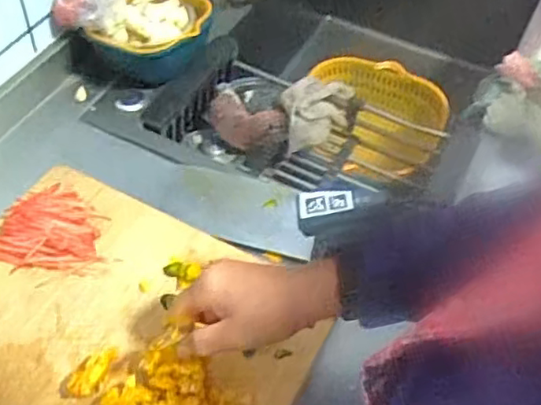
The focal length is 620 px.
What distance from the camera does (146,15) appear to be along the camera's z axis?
0.774m

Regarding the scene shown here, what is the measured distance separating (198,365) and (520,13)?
1.375 meters

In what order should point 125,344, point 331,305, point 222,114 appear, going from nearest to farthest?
point 331,305
point 125,344
point 222,114

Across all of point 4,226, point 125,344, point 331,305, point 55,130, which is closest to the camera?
point 331,305

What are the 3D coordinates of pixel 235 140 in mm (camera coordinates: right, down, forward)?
(-46, -79, 794)

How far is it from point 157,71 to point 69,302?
0.326m

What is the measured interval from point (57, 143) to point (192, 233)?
21.8 cm

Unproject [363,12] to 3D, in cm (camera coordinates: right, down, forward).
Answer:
(18.9, -39.2, 130.8)

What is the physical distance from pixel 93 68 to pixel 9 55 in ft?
0.332

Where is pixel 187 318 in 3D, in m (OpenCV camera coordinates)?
(-0.066, 0.092, 0.493)

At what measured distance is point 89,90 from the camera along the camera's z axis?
778 mm

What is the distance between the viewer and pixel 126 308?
0.571m

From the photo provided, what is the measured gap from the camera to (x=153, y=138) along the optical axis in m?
0.737

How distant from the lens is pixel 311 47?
1.244 m

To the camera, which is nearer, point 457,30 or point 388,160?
point 388,160

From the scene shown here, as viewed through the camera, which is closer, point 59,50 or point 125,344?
point 125,344

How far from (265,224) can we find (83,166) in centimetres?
23.2

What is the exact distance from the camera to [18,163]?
27.90 inches

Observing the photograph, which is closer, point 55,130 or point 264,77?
point 55,130

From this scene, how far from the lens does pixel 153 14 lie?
0.779m

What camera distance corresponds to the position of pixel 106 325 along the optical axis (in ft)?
1.831

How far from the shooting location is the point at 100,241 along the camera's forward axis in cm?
60.9

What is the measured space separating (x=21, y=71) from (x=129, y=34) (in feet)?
0.449
